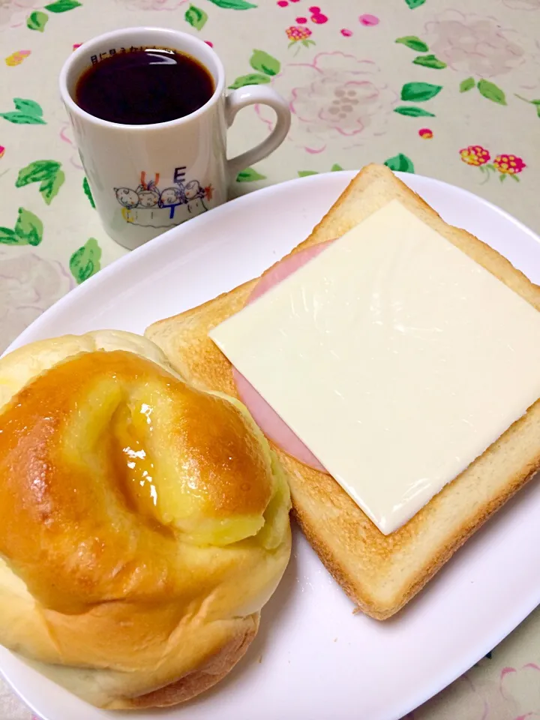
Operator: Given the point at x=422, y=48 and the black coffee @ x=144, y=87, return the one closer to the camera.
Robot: the black coffee @ x=144, y=87
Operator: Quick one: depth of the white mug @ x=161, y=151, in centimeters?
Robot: 35.7 centimeters
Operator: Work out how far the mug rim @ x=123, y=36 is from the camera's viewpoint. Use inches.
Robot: 14.6 inches
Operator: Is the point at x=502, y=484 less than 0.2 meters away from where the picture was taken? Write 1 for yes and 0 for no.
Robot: 0
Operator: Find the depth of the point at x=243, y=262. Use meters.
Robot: 0.414 meters
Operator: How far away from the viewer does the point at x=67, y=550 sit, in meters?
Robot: 0.280 meters
